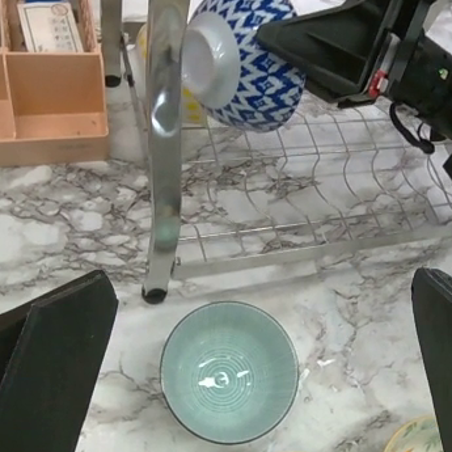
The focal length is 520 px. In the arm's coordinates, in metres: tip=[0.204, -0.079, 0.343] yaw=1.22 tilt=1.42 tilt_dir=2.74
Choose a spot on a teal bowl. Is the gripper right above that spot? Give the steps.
Teal bowl: pixel (228, 359)
Where the gripper would land: (161, 439)
Offset right in the image ≈ 0.051 m
Offset up in the image ≈ 0.067 m
Image right, in the arm's axes = (cos(yaw), sin(yaw)) = (cos(1.22), sin(1.22)) = (0.344, 0.939)
Image up, in the arm's axes = (-sin(yaw), cos(yaw)) = (-0.939, 0.344)
Move = offset right · image right + offset up · image up = 0.051 · (0.344, 0.939) + 0.067 · (-0.939, 0.344) = (-0.045, 0.071) m
New position = tip + move = (0.204, -0.079) + (-0.045, 0.071) = (0.159, -0.008) m
Distance to move = √((-0.045)² + 0.071²) = 0.084 m
Lined up (within 0.02 m)? 0.084 ≥ 0.02, so no
